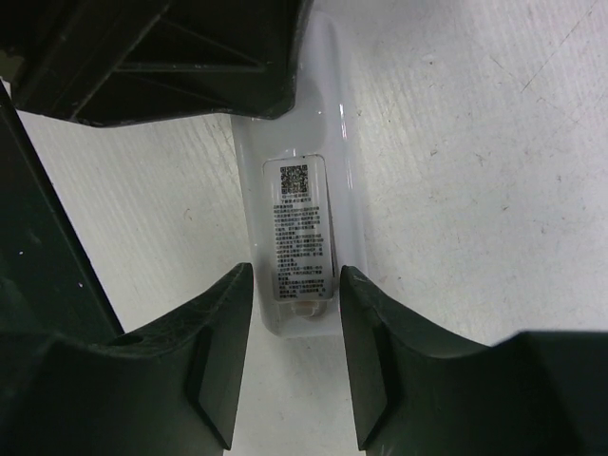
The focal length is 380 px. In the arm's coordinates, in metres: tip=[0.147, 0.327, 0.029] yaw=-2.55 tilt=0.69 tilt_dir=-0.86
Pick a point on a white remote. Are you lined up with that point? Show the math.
White remote: pixel (302, 238)
Where the gripper would land, going straight down: (295, 271)
Gap right in the image ≈ 0.003 m
Gap up in the image ≈ 0.014 m
Image right, in the arm's axes = (cos(yaw), sin(yaw)) = (cos(-2.55), sin(-2.55)) = (-0.830, -0.558)
Image up, in the arm's axes = (-sin(yaw), cos(yaw)) = (0.558, -0.830)
Move = gap right × image right + gap up × image up = 0.003 × (-0.830, -0.558) + 0.014 × (0.558, -0.830) = (0.005, -0.013) m
Goal = tip + move = (0.147, 0.327) + (0.005, -0.013) = (0.152, 0.314) m
Distance to move = √(0.005² + (-0.013)²) = 0.014 m
Lined up (within 0.02 m)? 0.014 < 0.02, so yes
